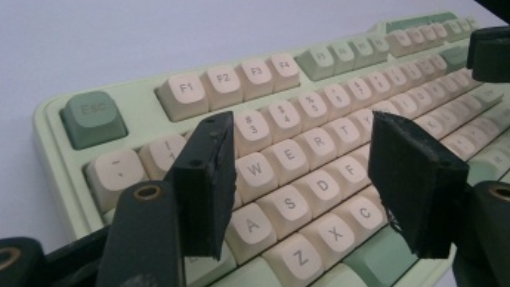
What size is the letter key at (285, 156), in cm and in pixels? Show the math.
Actual size ≈ 1.6 cm
Edges: (279, 143), (296, 177)
Size in pixels = sqrt((296 - 279)^2 + (177 - 143)^2) = 38 px
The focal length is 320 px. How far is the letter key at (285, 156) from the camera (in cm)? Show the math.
Distance from the camera = focal length * actual size / size in pixels = 320 * 1.6 / 38 = 13.5 cm
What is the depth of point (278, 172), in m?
0.14
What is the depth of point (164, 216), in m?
0.06
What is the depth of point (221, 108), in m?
0.15
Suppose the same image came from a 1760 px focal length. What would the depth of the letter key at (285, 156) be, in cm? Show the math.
Distance from the camera = focal length * actual size / size in pixels = 1760 * 1.6 / 38 = 74.1 cm
